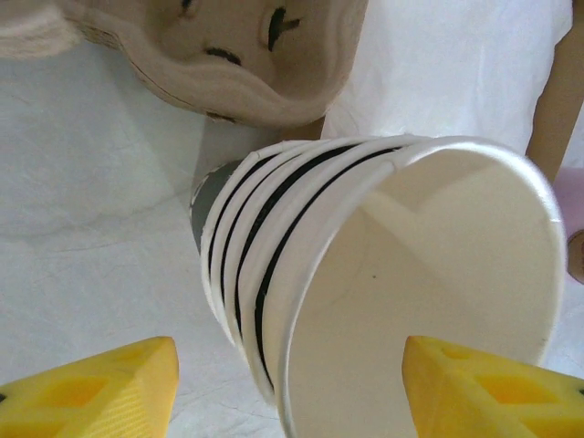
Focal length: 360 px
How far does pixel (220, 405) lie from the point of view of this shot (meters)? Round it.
0.27 meters
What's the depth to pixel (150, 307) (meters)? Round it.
0.23 meters
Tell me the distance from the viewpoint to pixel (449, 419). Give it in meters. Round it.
0.07 meters
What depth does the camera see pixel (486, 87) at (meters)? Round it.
0.25 meters
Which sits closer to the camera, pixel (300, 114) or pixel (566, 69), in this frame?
Pixel (300, 114)
